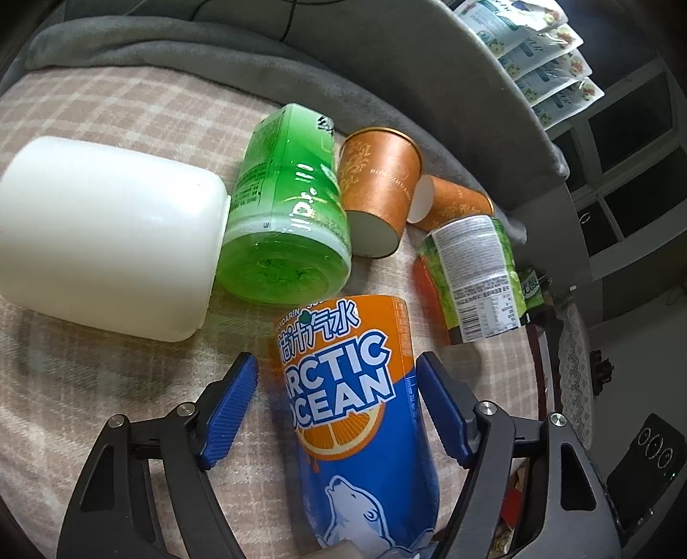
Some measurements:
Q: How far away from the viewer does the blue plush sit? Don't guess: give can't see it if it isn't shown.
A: can't see it
Q: Where in the image can you see the Arctic Ocean bottle? Don't guess: give can't see it if it isn't shown.
A: (356, 413)
Q: Camera-to-point at (551, 398) range?
A: Maybe 58.3 centimetres.
Q: How far into the scene is the point at (298, 212), counting from the camera?
A: Depth: 10.0 centimetres.
